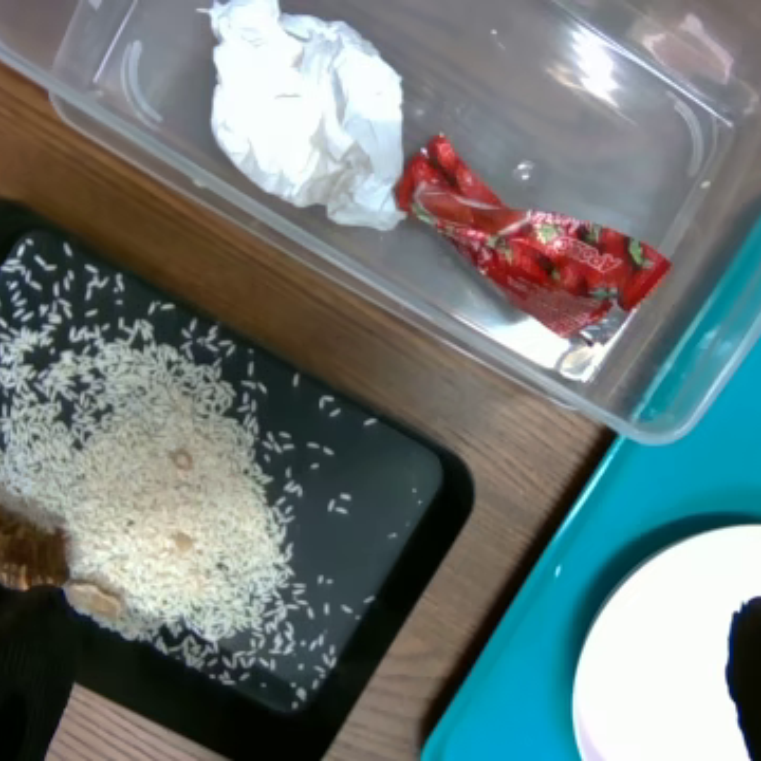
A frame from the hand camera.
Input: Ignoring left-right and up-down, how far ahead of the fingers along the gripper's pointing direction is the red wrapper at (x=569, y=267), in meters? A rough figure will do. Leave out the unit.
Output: 0.23
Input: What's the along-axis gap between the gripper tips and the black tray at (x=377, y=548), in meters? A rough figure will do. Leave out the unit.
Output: 0.22
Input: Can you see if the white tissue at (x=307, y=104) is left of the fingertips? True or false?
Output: True
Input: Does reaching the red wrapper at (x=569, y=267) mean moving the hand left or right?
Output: right
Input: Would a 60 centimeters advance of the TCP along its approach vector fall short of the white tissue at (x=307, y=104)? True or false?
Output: False
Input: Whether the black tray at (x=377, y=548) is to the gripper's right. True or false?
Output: False
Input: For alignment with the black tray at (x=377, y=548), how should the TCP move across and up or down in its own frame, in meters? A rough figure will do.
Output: 0.02 to the left, 0.17 down
